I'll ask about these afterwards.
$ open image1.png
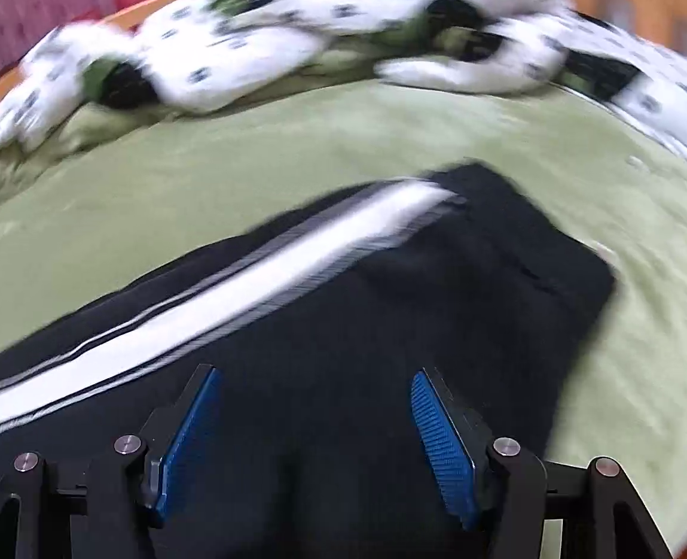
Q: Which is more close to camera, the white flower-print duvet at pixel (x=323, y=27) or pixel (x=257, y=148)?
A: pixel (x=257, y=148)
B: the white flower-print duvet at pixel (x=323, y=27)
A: A: pixel (x=257, y=148)
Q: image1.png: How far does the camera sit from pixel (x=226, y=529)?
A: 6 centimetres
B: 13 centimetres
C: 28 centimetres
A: B: 13 centimetres
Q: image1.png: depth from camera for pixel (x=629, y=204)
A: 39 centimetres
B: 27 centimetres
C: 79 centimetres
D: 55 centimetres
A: B: 27 centimetres
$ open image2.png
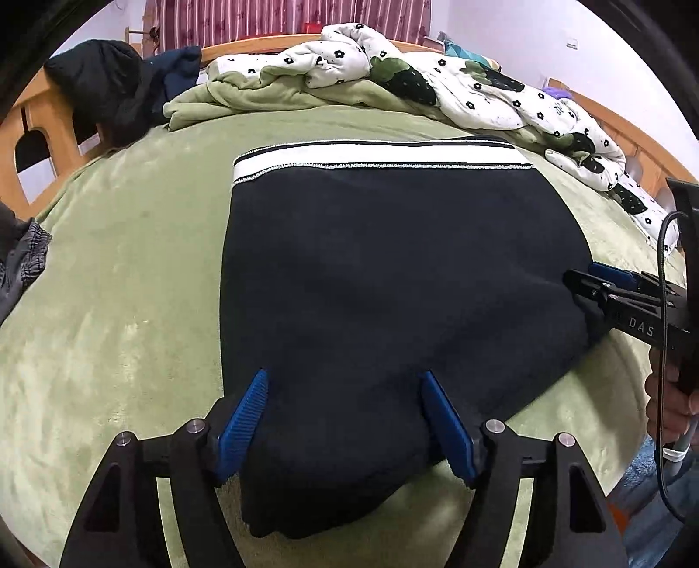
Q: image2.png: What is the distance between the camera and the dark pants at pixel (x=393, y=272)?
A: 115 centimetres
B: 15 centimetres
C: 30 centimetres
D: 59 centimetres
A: B: 15 centimetres
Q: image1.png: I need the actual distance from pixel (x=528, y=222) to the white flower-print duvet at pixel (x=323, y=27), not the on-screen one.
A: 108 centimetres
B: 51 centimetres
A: B: 51 centimetres
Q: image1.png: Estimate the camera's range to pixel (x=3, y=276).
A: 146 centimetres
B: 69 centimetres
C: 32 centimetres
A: C: 32 centimetres
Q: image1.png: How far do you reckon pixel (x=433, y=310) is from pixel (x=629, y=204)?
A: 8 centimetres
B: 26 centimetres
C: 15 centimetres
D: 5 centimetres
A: B: 26 centimetres
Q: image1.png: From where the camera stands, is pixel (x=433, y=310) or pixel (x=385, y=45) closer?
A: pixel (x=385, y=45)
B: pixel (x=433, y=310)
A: B: pixel (x=433, y=310)
